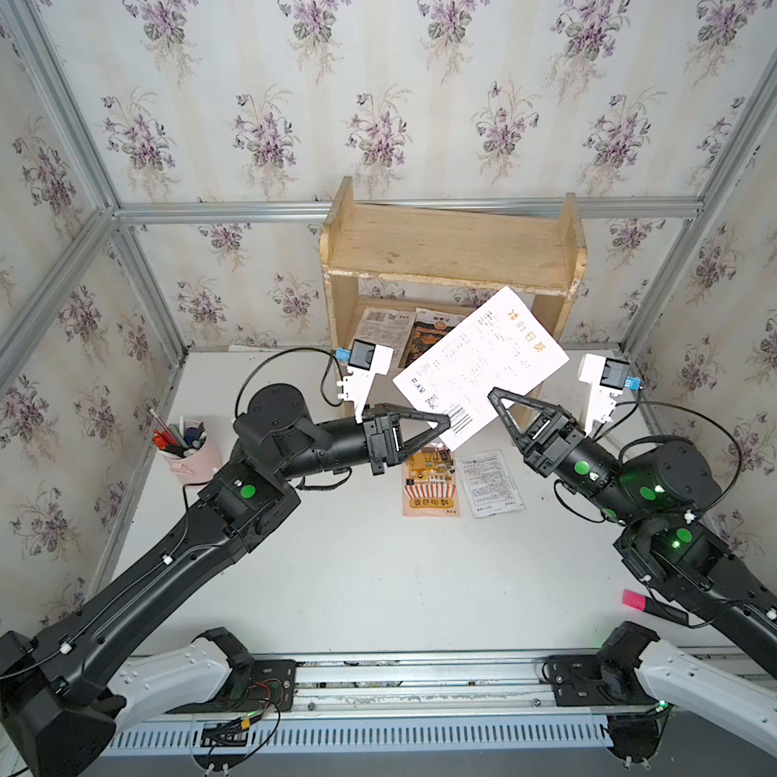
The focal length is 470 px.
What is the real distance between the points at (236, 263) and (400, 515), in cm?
67.1
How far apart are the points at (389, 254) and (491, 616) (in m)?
0.654
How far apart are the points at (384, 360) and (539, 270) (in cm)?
36.2
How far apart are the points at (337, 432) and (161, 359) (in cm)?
86.6
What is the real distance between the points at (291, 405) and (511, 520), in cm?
63.2
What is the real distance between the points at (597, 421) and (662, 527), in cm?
12.2
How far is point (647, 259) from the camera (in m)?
1.071
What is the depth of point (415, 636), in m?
0.802
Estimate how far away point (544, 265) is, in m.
0.756
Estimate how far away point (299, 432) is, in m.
0.471
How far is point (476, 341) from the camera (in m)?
0.544
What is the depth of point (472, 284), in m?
0.735
